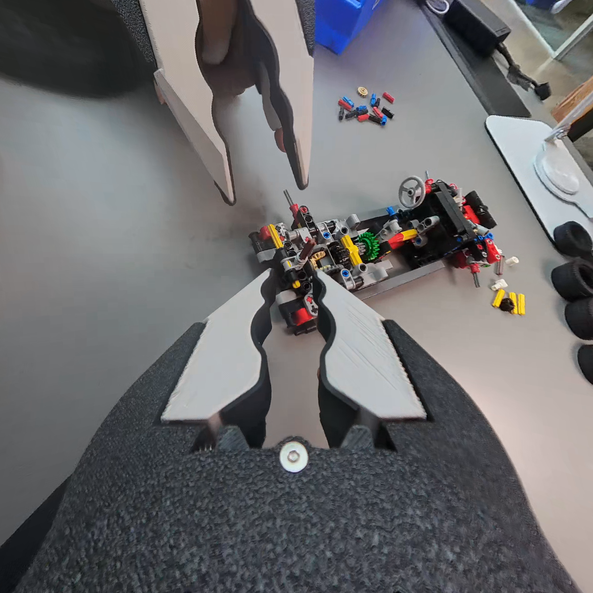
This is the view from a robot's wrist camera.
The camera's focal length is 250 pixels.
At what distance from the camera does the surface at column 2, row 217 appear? From the viewpoint of this photo, the surface at column 2, row 217 is 15.4cm away.
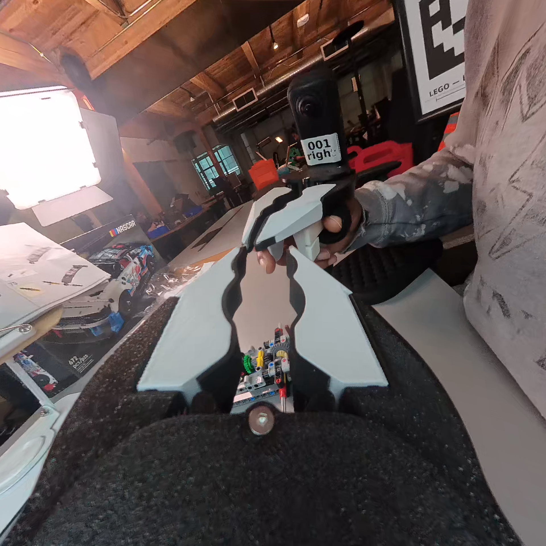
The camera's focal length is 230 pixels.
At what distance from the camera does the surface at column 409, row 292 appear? From the viewpoint of this photo, the surface at column 409, row 292 is 30.6cm away.
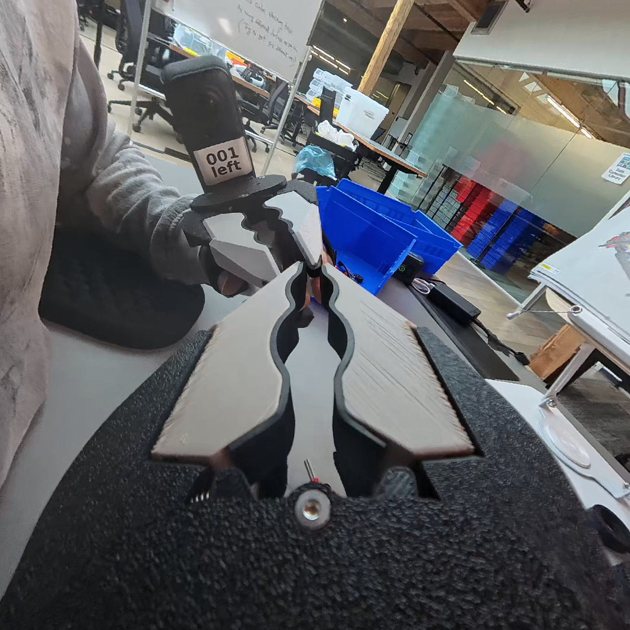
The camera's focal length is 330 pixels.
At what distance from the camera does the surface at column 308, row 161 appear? From the viewpoint of this photo, the surface at column 308, row 161 is 258.0cm away.
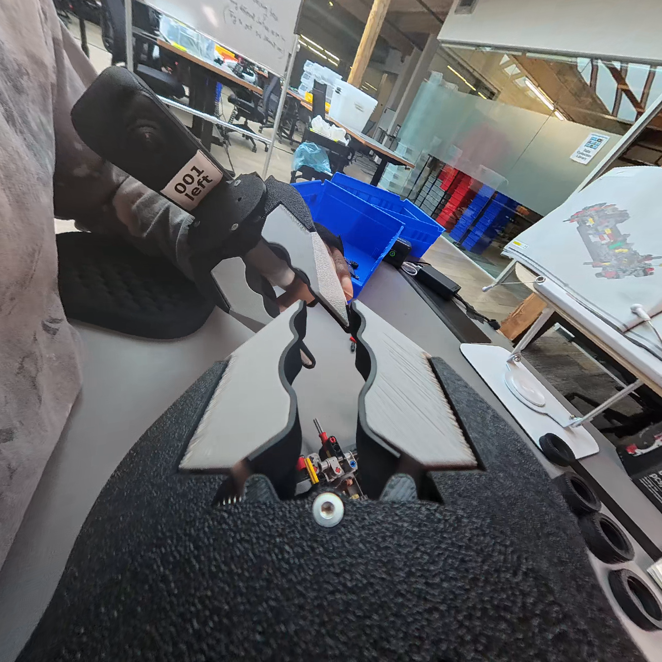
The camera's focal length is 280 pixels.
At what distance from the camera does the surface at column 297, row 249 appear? From the viewpoint of this photo, the surface at column 297, row 249 is 16.7cm away.
